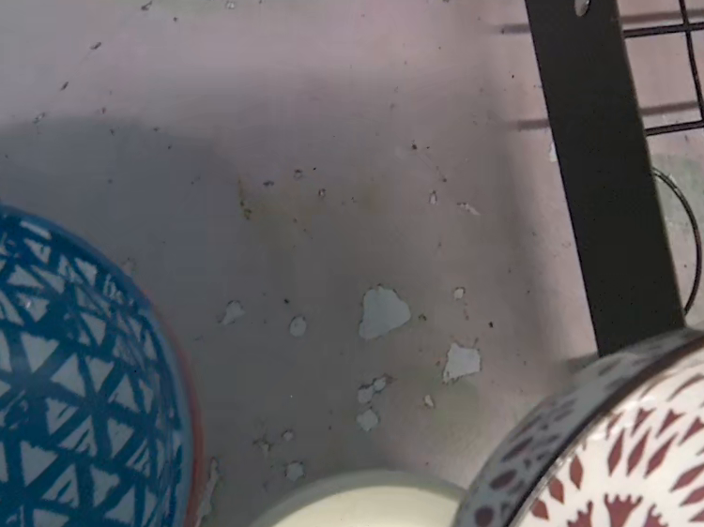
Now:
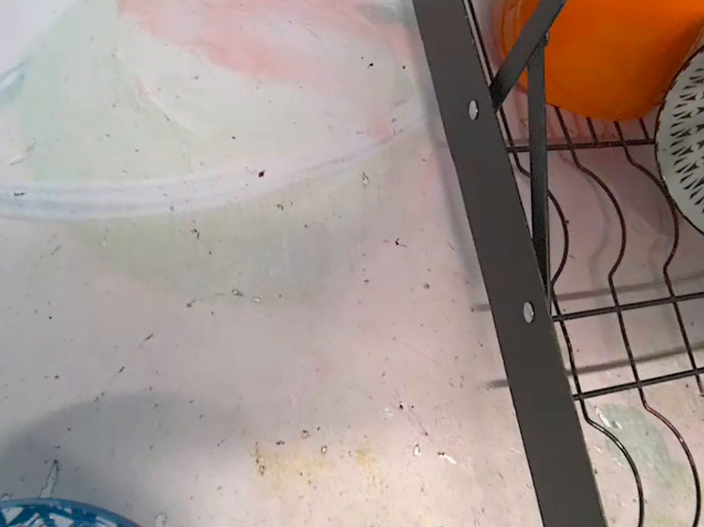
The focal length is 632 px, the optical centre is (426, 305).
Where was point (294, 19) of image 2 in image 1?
out of view
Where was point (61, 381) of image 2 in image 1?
out of view
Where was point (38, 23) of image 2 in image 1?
out of view
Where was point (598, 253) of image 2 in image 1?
out of view
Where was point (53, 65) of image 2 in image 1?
out of view
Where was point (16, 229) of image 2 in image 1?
out of view
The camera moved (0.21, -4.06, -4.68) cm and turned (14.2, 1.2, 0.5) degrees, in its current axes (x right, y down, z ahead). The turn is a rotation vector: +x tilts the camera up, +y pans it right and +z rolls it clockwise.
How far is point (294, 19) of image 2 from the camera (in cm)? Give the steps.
Same point in image 1: out of view, so can't triangulate
Estimated depth: about 35.3 cm
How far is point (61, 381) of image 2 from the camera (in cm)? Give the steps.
Same point in image 1: out of view, so can't triangulate
Estimated depth: about 26.5 cm
